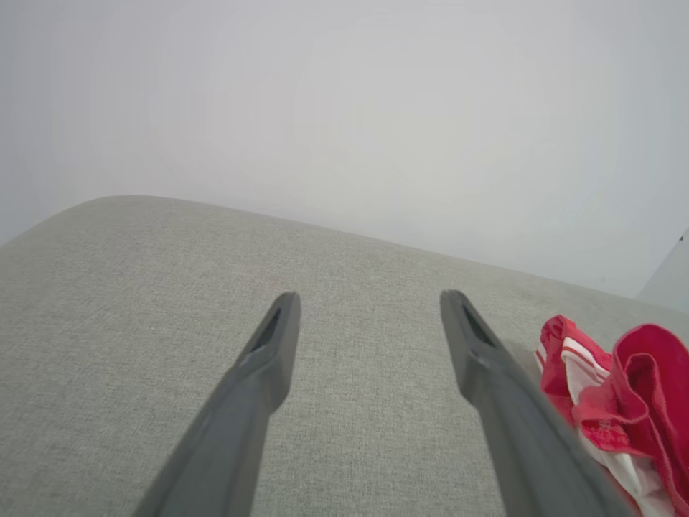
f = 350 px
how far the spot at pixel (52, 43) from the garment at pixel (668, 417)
0.830 m
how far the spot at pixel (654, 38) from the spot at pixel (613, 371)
0.599 m
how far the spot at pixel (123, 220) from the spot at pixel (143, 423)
0.280 m
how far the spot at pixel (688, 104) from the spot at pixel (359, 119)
0.572 m
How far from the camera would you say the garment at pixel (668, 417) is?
0.181 m
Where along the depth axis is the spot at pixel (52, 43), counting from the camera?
0.533 m
